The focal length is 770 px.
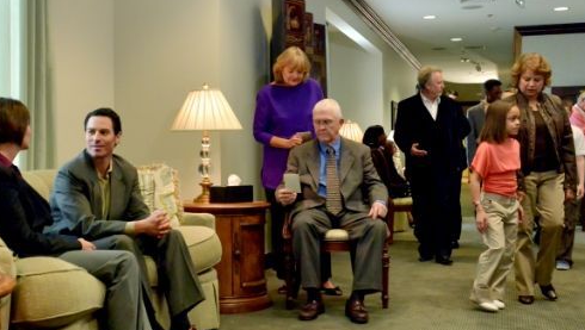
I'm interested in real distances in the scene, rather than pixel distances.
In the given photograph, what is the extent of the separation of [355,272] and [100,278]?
59.9 inches

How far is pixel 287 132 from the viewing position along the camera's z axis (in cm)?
469

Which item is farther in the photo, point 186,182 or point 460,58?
point 460,58

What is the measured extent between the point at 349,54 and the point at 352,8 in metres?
2.32

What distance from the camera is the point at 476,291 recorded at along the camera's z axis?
415 cm

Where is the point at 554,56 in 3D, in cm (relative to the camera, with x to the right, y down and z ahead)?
(406, -169, 1217)

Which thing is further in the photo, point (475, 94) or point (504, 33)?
point (475, 94)

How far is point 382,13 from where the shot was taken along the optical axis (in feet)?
35.5

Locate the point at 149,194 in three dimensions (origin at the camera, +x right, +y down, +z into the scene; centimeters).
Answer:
(-70, 15, 374)

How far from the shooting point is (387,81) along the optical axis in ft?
43.9

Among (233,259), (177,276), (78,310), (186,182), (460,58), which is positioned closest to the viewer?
(78,310)

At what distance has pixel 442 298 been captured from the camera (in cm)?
449

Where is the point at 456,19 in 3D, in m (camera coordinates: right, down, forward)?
(2.38, -2.12, 11.29)

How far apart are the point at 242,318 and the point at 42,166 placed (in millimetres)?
1262

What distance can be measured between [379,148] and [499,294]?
2541mm

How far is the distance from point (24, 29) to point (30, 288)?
1627 mm

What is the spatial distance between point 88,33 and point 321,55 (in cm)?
303

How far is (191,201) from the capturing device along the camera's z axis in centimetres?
440

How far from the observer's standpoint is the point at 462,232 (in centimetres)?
796

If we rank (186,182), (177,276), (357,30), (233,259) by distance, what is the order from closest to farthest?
(177,276)
(233,259)
(186,182)
(357,30)

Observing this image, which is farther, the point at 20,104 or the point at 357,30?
the point at 357,30

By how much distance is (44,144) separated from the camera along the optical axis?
373 centimetres

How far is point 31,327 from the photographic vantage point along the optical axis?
2482 mm
